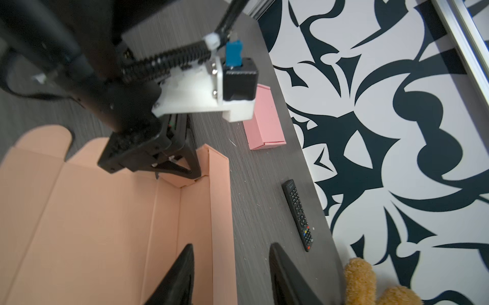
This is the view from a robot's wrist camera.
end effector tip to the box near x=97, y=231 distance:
18.4 cm
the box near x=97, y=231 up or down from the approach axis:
down
